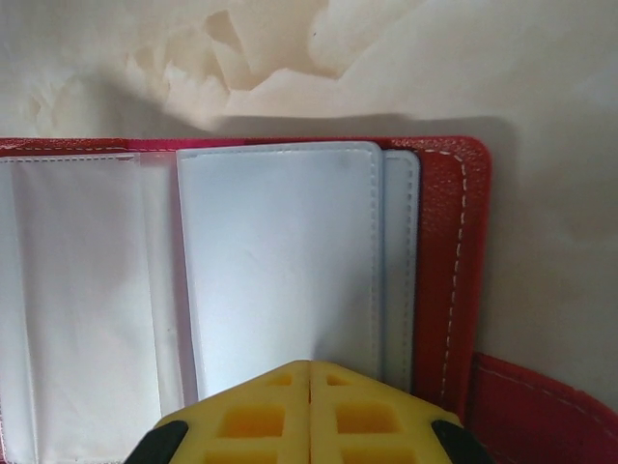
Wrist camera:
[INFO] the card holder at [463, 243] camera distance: 7 centimetres
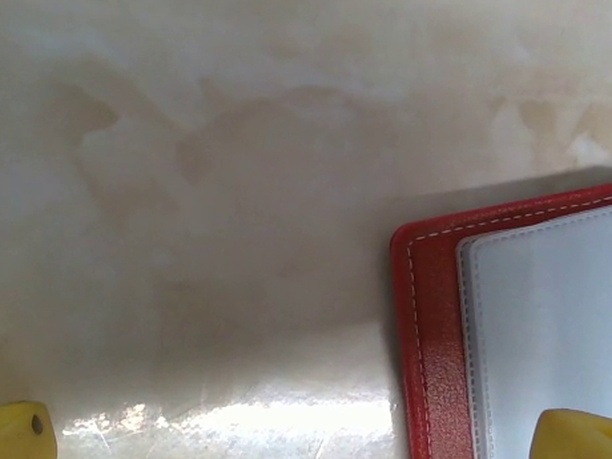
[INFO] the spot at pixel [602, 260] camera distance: 13 centimetres
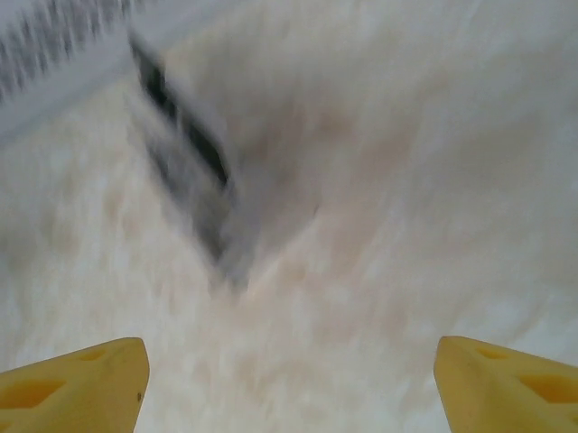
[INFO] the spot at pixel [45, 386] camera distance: 7 centimetres
